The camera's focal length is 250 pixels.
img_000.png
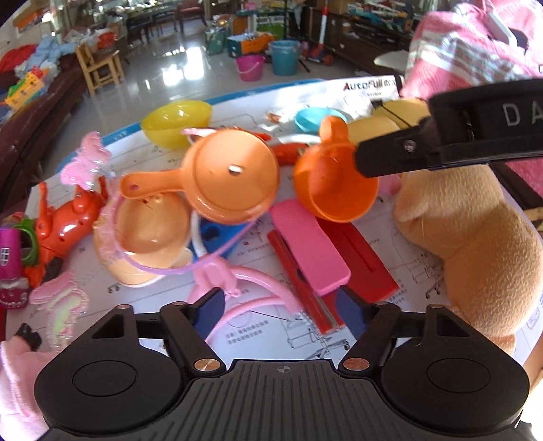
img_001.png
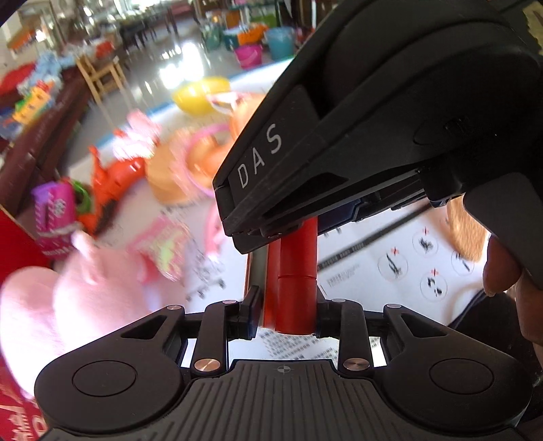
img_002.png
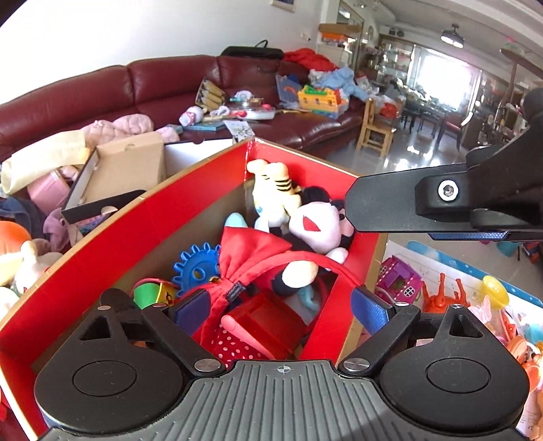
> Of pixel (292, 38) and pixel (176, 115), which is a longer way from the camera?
pixel (292, 38)
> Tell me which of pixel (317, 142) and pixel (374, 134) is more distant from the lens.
pixel (374, 134)
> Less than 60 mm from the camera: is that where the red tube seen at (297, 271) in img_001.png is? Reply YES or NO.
NO
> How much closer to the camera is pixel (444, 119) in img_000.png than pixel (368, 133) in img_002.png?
2506 mm
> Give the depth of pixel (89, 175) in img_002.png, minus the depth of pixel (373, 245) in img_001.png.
271 mm
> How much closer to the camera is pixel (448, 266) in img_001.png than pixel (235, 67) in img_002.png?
1381 mm
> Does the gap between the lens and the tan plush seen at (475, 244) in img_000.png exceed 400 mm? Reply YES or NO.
NO
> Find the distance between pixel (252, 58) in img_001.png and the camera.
around 1513 mm
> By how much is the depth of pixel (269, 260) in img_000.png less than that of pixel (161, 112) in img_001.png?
222 mm
